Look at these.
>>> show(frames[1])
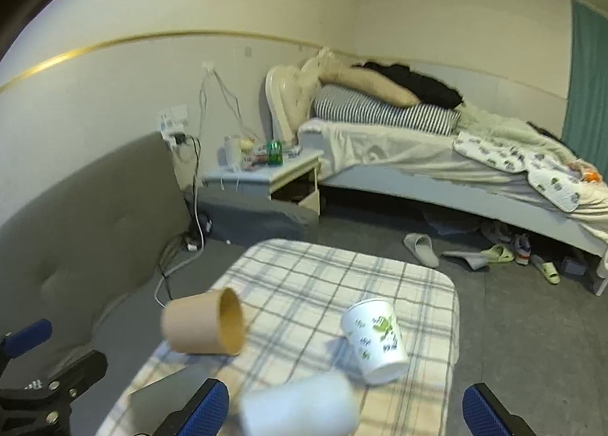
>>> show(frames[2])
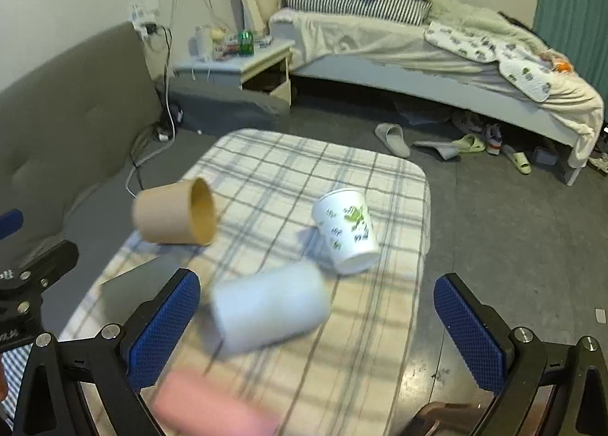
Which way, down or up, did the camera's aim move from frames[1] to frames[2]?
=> Down
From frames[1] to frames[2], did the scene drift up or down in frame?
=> Up
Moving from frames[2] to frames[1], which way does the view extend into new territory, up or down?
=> Up
